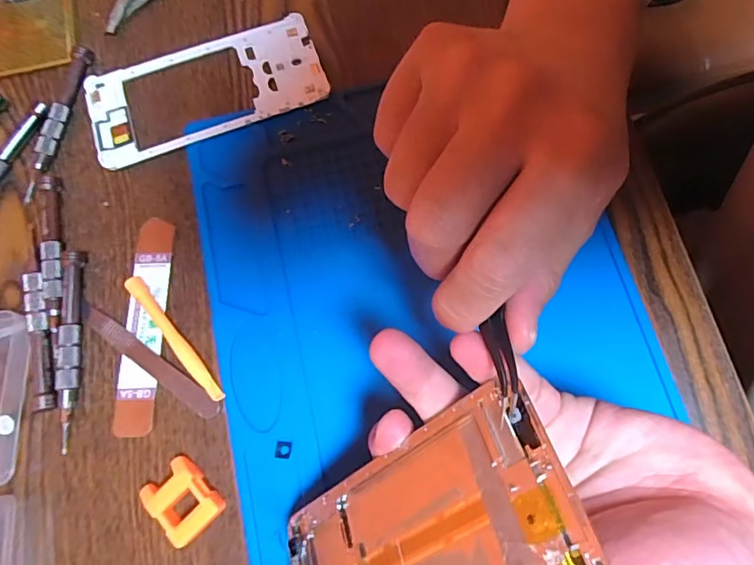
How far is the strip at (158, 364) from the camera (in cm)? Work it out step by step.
Opposite edges: (85, 311), (216, 415)
Actual span parallel to the image plane ≈ 9.0 cm
Span in pixels = √((216 − 85)² + (415 − 311)²) = 167 px
Focal length ≈ 510 px
Depth = focal length × actual span / span in pixels = 510 × 9.0 / 167 = 27.5 cm
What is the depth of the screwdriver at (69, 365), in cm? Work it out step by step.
Opposite edges: (70, 251), (64, 455)
Actual span parallel to the image plane ≈ 10.8 cm
Span in pixels = √((70 − 64)² + (455 − 251)²) = 204 px
Depth = focal length × actual span / span in pixels = 510 × 10.8 / 204 = 27.0 cm
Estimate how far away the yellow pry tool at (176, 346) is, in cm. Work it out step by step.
Opposite edges: (130, 277), (221, 403)
Actual span parallel to the image plane ≈ 8.4 cm
Span in pixels = √((221 − 130)² + (403 − 277)²) = 155 px
Depth = focal length × actual span / span in pixels = 510 × 8.4 / 155 = 27.6 cm
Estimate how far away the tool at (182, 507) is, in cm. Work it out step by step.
Opposite edges: (144, 484), (191, 543)
Actual span parallel to the image plane ≈ 3.7 cm
Span in pixels = √((191 − 144)² + (543 − 484)²) = 75 px
Depth = focal length × actual span / span in pixels = 510 × 3.7 / 75 = 25.2 cm
